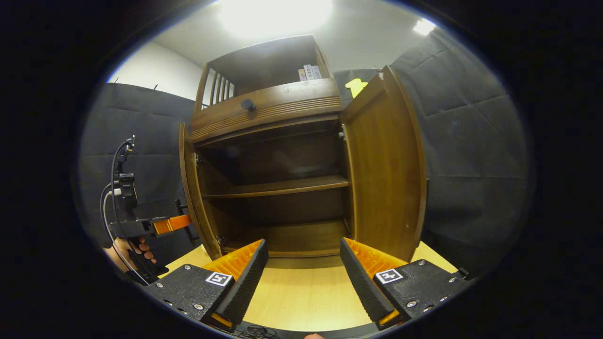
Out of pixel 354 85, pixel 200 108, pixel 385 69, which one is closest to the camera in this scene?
pixel 385 69

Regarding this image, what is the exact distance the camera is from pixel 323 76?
1.755 feet

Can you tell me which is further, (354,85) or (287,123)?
(354,85)

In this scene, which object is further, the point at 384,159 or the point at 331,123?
the point at 331,123

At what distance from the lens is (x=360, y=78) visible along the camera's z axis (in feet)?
3.322

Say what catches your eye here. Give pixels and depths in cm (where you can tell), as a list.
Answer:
- shoe cabinet (269, 113): 42.4 cm
- round knob (248, 104): 39.2 cm
- pale wooden table (301, 292)

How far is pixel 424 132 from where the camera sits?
0.598 metres

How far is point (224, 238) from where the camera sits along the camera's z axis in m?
0.546

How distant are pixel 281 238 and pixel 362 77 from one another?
4.889ft

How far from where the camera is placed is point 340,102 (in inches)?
15.70

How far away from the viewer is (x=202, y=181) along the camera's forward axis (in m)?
0.488

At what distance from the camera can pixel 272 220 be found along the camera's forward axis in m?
0.849

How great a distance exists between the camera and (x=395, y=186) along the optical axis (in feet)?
0.653

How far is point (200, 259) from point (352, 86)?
5.589 feet

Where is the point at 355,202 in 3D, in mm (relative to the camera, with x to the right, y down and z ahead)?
(153, 96, 405)

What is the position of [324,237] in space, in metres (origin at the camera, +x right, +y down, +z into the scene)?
(0.094, 0.312, 0.592)

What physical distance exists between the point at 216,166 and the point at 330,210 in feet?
2.086

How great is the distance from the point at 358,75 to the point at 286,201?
132.9 cm
